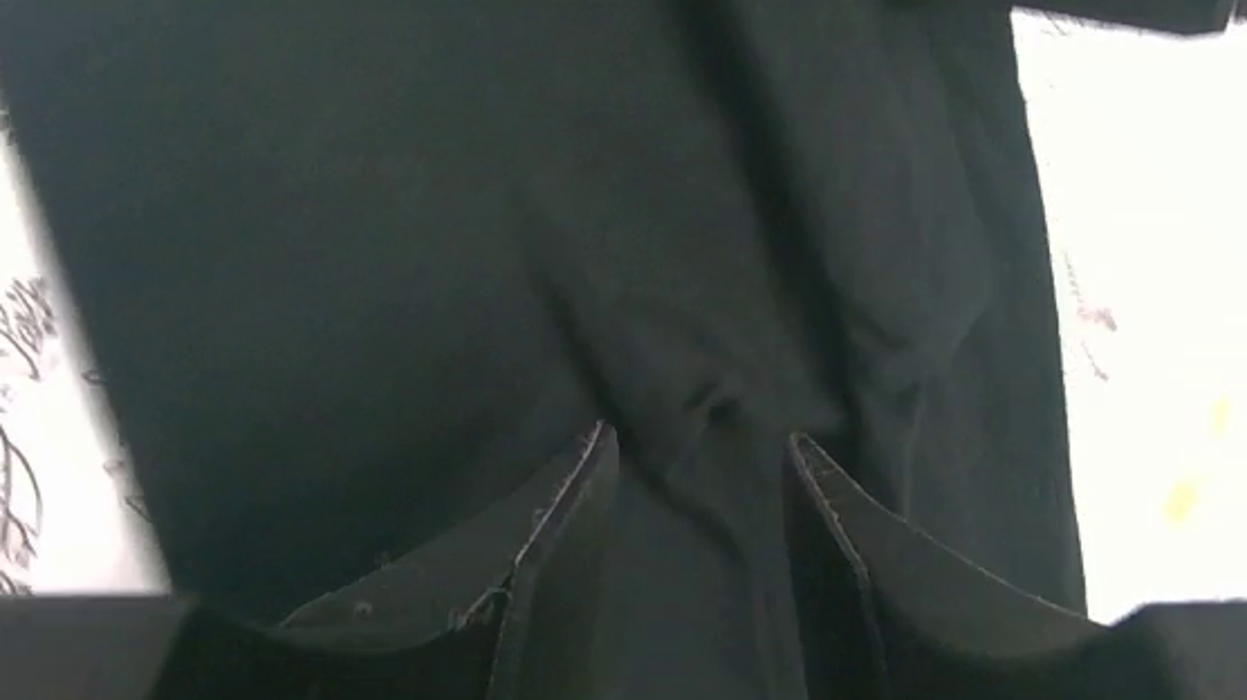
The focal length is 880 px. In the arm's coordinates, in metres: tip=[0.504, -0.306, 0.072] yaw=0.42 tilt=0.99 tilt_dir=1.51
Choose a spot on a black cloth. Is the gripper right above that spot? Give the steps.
Black cloth: pixel (456, 131)
Going straight down, the gripper lands at: (570, 419)
Offset right in the image ≈ -0.024 m
Offset up in the image ≈ 0.058 m
Image right, in the arm's axes = (cos(yaw), sin(yaw)) = (cos(0.42), sin(0.42)) = (0.913, 0.408)
Image up, in the arm's axes = (-sin(yaw), cos(yaw)) = (-0.408, 0.913)
Move = offset right × image right + offset up × image up = -0.024 × (0.913, 0.408) + 0.058 × (-0.408, 0.913) = (-0.046, 0.043) m
New position = tip + move = (0.504, -0.306) + (-0.046, 0.043) = (0.458, -0.263) m
Distance to move = √((-0.046)² + 0.043²) = 0.063 m
Lined up (within 0.02 m)? 0.063 ≥ 0.02, so no
